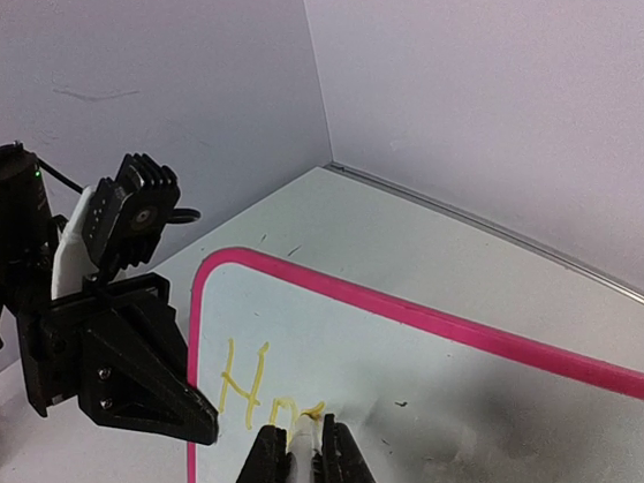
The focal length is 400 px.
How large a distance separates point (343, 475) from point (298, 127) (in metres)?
0.68

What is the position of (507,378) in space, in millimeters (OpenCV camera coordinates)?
(51, 37, 96)

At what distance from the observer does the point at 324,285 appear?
0.13 meters

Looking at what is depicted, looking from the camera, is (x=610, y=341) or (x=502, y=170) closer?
(x=610, y=341)

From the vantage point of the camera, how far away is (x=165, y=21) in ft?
1.52

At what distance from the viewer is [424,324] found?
109 mm

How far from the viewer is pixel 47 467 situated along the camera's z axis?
1.045ft

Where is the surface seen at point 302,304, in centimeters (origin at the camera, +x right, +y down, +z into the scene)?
(-0.6, 2.1, 13.1)

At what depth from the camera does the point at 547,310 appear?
398 millimetres

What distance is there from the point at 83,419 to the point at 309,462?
0.43m

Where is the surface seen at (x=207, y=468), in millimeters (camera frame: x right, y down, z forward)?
(-55, 112, 169)

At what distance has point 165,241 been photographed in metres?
0.59

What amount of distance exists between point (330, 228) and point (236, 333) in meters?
0.44

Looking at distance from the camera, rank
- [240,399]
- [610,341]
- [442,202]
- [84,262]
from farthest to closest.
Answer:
[442,202] → [610,341] → [84,262] → [240,399]

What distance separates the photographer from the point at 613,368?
0.268ft

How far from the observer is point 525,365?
0.09 m

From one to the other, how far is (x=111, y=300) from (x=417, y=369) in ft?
0.52

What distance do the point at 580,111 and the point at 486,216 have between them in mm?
225

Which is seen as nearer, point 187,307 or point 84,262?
point 84,262

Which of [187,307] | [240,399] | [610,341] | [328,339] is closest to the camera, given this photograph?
[328,339]

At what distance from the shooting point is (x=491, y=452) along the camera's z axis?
99 mm

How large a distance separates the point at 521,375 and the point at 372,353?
0.04 m

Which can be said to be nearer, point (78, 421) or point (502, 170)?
point (78, 421)
